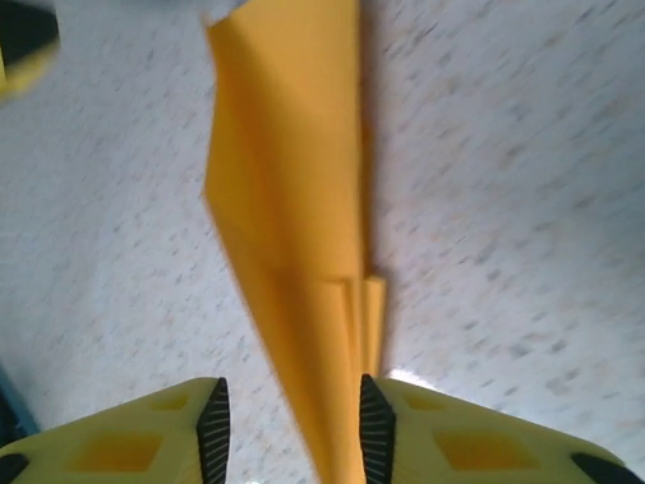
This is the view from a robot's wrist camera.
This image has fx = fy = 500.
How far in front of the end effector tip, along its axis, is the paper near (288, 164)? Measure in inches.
Approximately 4.4in
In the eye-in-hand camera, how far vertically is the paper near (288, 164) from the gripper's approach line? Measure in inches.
0.2in up
